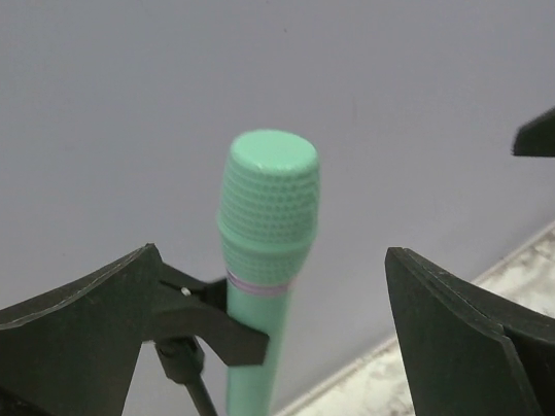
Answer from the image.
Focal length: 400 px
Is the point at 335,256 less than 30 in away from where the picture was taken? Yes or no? Yes
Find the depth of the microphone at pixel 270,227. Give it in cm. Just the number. 16.0
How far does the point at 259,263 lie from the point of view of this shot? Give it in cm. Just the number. 17.1
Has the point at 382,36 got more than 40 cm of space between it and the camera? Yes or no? No
